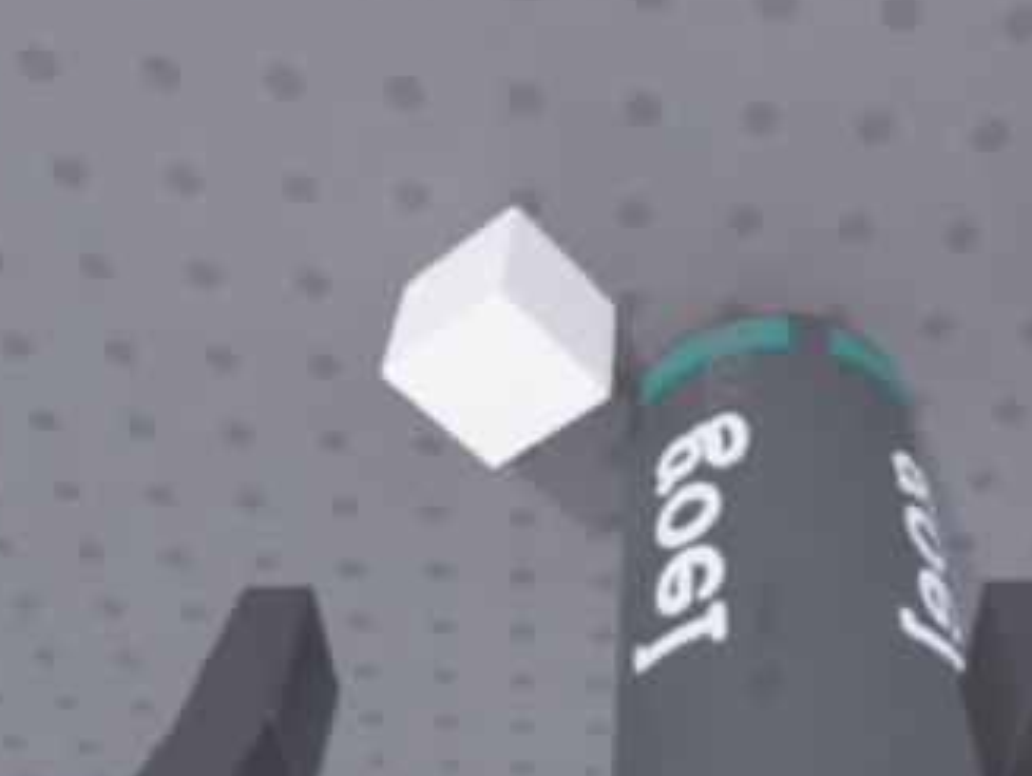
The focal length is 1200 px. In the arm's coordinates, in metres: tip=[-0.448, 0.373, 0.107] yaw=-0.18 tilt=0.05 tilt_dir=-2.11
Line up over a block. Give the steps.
Block: at (504, 340)
Spot straight below the gripper: (657, 157)
Error right in the picture ≈ -0.023 m
Error up in the picture ≈ -0.017 m
Picture right, in the arm's axes = (cos(yaw), sin(yaw)) = (cos(-0.18), sin(-0.18)) = (0.984, -0.179)
Picture up, in the arm's axes = (-sin(yaw), cos(yaw)) = (0.179, 0.984)
Move = error right · picture right + error up · picture up = -0.023 · (0.984, -0.179) + (-0.017) · (0.179, 0.984) = (-0.026, -0.013) m
Goal = tip + move = (-0.448, 0.373) + (-0.026, -0.013) = (-0.474, 0.360) m
Length of the move = √((-0.026)² + (-0.013)²) = 0.029 m
Lined up before the move (within 0.02 m)? 0.029 ≥ 0.02, so no
